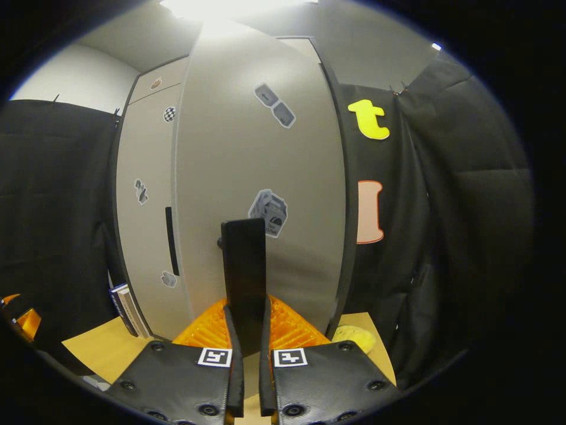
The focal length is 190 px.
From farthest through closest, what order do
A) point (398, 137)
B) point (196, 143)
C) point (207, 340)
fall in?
point (398, 137) > point (196, 143) > point (207, 340)

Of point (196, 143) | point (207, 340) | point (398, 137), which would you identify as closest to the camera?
point (207, 340)

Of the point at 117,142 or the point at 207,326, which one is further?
the point at 117,142

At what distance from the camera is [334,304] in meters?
0.157

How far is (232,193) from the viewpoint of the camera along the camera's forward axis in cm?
13.7

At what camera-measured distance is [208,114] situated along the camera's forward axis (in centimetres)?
12.9

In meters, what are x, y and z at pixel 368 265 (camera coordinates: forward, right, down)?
(0.380, 0.196, 0.132)

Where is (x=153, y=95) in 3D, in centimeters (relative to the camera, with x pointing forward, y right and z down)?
(12.9, -13.0, -14.7)

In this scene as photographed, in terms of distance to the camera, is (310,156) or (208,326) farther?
(310,156)

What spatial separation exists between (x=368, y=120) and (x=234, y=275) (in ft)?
1.499

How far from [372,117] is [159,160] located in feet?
1.488

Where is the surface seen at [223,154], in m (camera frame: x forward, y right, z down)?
(0.134, -0.045, -0.051)

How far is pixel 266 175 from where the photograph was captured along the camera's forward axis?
0.141 m

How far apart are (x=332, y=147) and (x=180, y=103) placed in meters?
0.140

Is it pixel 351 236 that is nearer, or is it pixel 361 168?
pixel 351 236

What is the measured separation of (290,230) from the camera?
0.146m

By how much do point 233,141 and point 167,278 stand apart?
0.149 m

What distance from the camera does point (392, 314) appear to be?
0.333 metres

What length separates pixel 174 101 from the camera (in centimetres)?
12.9

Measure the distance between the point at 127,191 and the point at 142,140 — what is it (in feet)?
0.194

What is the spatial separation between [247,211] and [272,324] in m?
0.092

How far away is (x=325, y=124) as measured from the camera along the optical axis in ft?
0.485

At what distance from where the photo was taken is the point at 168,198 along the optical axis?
0.135 m
